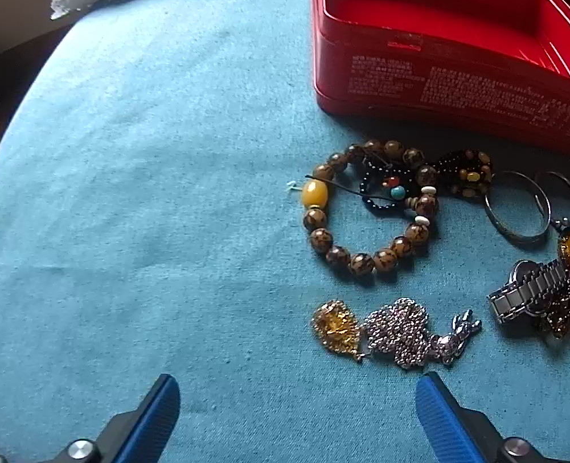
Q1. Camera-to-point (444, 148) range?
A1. I'd estimate 197 mm.

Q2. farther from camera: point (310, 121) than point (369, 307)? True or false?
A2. True

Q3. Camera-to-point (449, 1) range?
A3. I'd estimate 284 mm.

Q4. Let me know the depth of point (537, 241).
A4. About 170 mm.

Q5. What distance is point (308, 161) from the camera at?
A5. Around 193 mm.

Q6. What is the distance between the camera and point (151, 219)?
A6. It's about 182 mm away.

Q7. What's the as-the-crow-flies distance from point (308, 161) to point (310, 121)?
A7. That's roughly 31 mm.

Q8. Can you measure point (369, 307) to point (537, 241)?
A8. That's roughly 117 mm.

